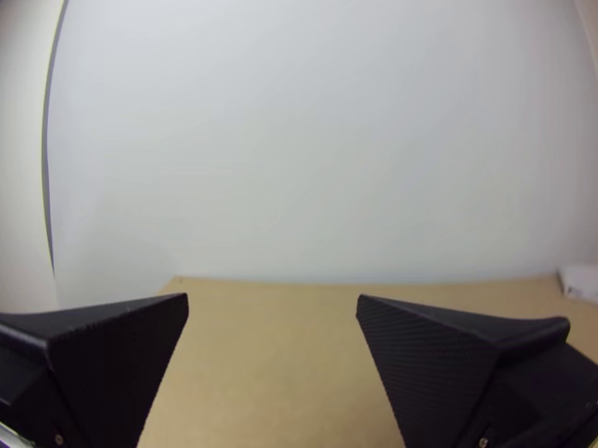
Question: Is the spot at [463, 266] out past 1000 millimeters from the camera? True or false?
Answer: False

Question: Depth order question: does the spot at [311, 401] come after the spot at [374, 65] going away from the camera? True or false?
Answer: False

Question: Compute the norm of the vector from the spot at [252, 123] to the spot at [463, 266]. In millimeters, please. No need to be exact.
Answer: Around 577 millimeters

Question: The spot at [262, 187] and the spot at [126, 333]: which of them is farther from the lens?
Answer: The spot at [262, 187]

Question: Along the viewing direction, how far away is the spot at [252, 123]? In millimeters, please. No need to be exact.
Answer: Around 532 millimeters

Question: At what distance from the camera does the spot at [309, 262] appear? In millimeters, please. No need to be exact.
Answer: Around 588 millimeters

